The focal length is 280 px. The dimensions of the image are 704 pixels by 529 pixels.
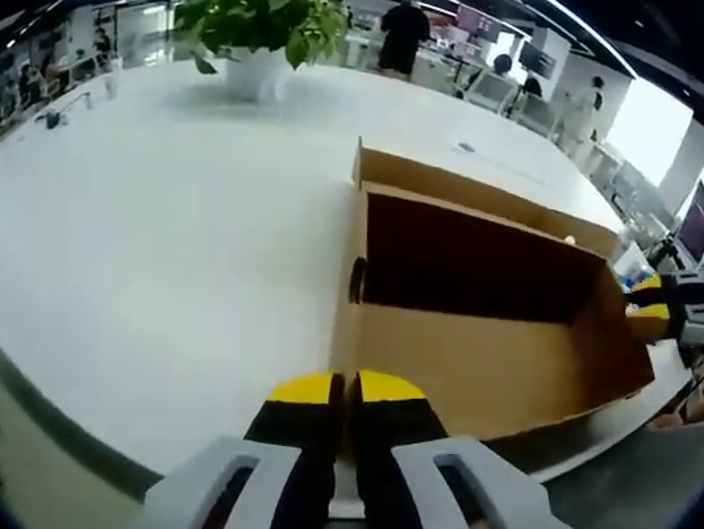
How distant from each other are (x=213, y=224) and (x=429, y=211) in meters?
0.209

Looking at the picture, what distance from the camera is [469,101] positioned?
2.142 meters

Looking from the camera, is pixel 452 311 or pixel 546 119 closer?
pixel 452 311

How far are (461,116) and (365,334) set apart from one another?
0.812m

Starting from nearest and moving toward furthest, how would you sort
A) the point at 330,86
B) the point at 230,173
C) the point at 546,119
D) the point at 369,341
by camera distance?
the point at 369,341 < the point at 230,173 < the point at 330,86 < the point at 546,119

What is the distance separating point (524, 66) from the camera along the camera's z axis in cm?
232.5

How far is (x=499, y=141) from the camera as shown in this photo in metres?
0.664

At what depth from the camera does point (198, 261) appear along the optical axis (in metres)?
0.226

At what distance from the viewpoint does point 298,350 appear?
19.7 cm

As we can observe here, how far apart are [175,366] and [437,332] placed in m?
0.206

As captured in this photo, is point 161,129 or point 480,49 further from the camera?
point 480,49

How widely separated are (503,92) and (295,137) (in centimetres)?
260.5

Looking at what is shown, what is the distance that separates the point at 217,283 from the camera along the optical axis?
0.712 ft

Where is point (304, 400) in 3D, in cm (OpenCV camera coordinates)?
(-1.6, 4.8, 8.8)

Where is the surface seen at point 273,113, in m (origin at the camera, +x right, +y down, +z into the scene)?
(-0.152, -0.289, 0.463)

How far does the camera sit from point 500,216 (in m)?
0.359

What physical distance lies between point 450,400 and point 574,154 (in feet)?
13.068

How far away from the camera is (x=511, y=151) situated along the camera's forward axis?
0.628 meters

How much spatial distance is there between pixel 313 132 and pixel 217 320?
362 mm

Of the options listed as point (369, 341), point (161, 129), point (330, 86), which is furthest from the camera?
point (330, 86)

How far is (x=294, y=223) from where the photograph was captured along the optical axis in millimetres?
282

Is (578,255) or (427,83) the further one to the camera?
(427,83)

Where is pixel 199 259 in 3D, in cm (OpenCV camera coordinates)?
(-14.0, -0.3, 22.8)
